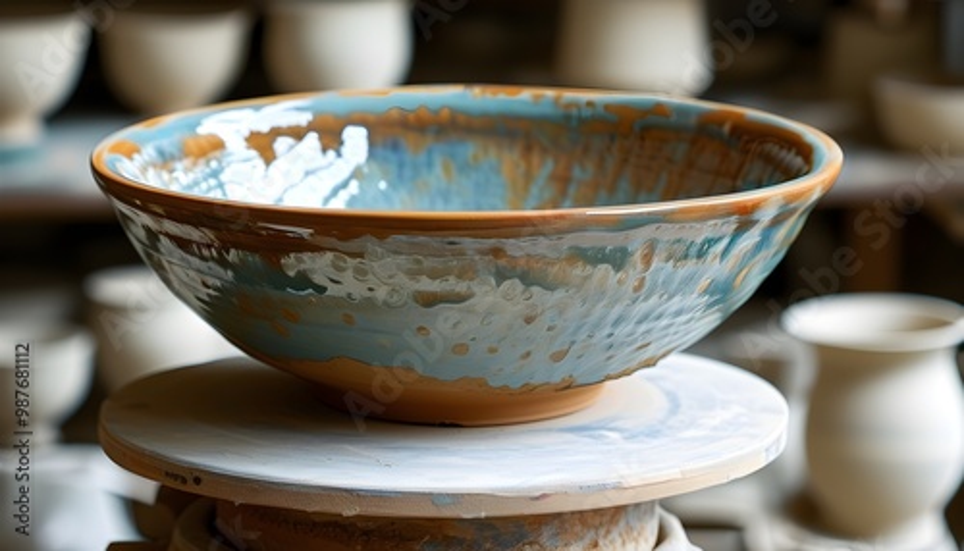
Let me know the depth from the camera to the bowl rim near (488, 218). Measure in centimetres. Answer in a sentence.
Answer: The bowl rim near (488, 218) has a depth from the camera of 87.3cm.
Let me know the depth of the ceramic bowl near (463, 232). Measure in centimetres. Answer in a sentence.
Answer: The ceramic bowl near (463, 232) has a depth from the camera of 87.5cm.
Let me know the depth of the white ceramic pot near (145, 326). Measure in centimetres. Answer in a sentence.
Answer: The white ceramic pot near (145, 326) has a depth from the camera of 175.2cm.
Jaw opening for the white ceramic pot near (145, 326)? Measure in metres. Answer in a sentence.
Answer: The breadth of the white ceramic pot near (145, 326) is about 0.115m.
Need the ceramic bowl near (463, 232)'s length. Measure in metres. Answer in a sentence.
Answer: Measured along its longest side, the ceramic bowl near (463, 232) is about 0.252m.
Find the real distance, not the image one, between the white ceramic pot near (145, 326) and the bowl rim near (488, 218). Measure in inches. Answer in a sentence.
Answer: The bowl rim near (488, 218) lies at a distance from the white ceramic pot near (145, 326) of about 35.9in.
